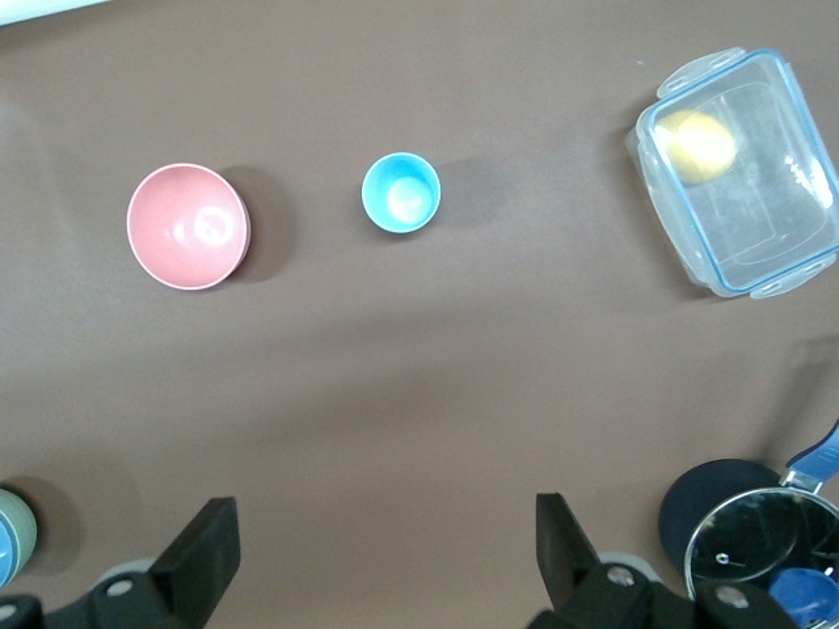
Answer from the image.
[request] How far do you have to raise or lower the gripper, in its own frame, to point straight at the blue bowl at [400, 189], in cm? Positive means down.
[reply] -15.4
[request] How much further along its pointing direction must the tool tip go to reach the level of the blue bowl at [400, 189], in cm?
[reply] 42.1
